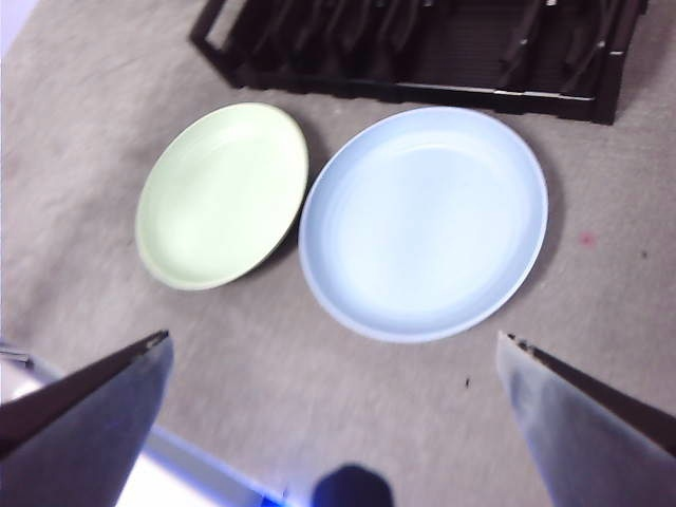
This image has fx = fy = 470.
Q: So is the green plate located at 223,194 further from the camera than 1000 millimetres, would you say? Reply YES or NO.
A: NO
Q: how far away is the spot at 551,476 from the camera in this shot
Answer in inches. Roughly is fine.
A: 2 inches
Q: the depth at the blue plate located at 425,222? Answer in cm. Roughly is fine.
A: 40 centimetres
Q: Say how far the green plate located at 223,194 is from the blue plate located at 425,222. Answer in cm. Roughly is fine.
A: 22 centimetres
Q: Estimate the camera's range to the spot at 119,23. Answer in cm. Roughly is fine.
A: 70 centimetres
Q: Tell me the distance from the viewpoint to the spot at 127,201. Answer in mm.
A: 559 millimetres
